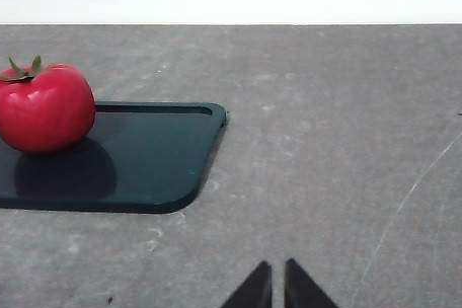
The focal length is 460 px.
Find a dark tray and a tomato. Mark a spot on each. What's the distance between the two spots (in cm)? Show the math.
Dark tray: pixel (142, 159), depth ≈ 37.9 cm
Tomato: pixel (39, 106), depth ≈ 35.5 cm
Gap in the image plane ≈ 8.3 cm
Depth gap = 37.9 − 35.5 = 2.4 cm
Total distance = √(gap in the image plane² + depth gap²) = √(8.3² + 2.4²) = 8.6 cm
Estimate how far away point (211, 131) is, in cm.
41.1
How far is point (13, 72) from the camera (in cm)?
37.6
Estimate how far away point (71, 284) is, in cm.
27.4
